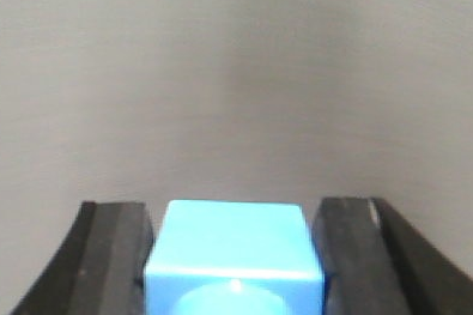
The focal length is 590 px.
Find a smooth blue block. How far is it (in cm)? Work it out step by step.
Pixel: (235, 278)
Endpoints: (145, 288), (322, 299)
Apparent size = √((322 − 145)² + (299 − 288)²) = 177 px
True size ≈ 2.7 cm
Depth = focal length × true size / apparent size = 590 × 2.7 / 177 = 9.0 cm
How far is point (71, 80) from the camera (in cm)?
27.3
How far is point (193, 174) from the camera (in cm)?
26.6
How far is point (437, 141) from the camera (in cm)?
26.3
